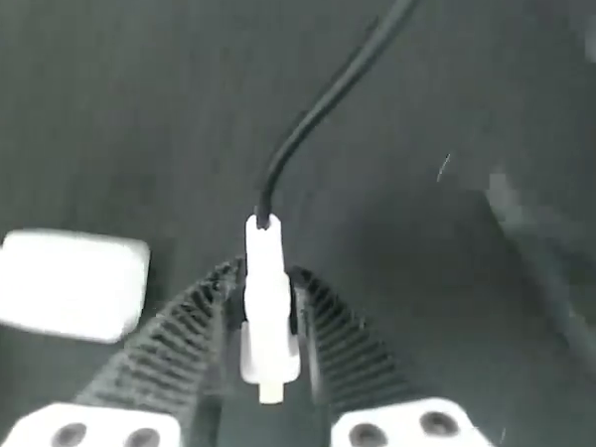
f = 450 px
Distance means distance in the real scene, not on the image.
d(the point at (536, 136), the point at (251, 364)) - 13.5 cm.
the point at (60, 53) distance from viewpoint - 17.3 cm.
range to the point at (251, 364) - 12.3 cm.
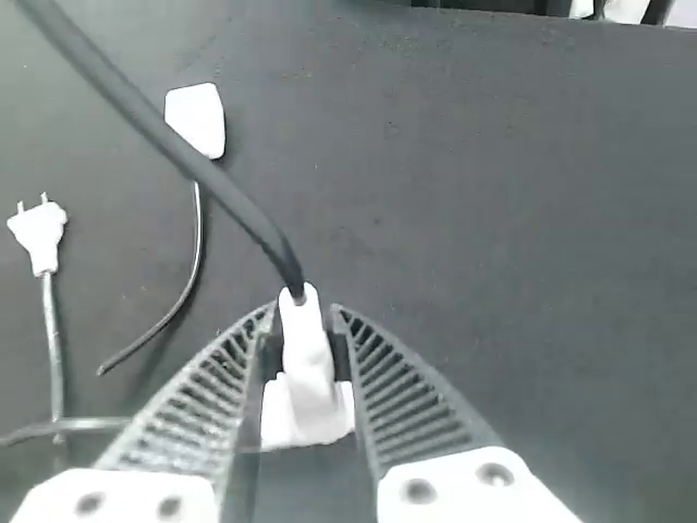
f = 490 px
d(the point at (503, 484), the point at (117, 39)) - 42.1 cm.
the point at (206, 376) distance from viewpoint - 10.0 cm.
range to the point at (628, 110) - 26.7 cm.
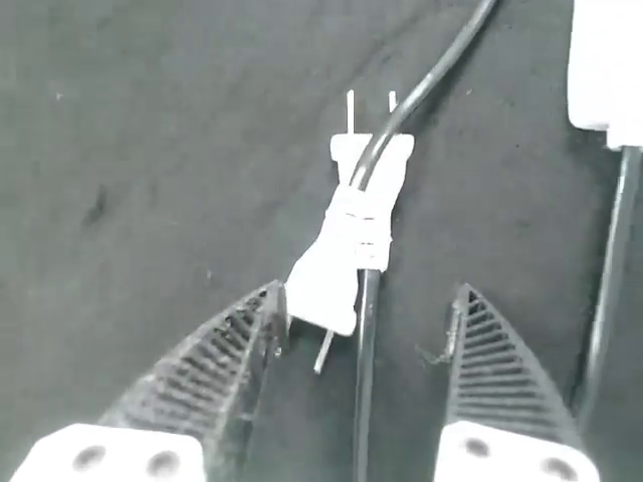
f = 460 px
d(the point at (115, 334), the point at (556, 214)) - 13.8 cm.
the point at (115, 334) distance from viewpoint - 14.0 cm.
range to the point at (556, 214) - 13.6 cm.
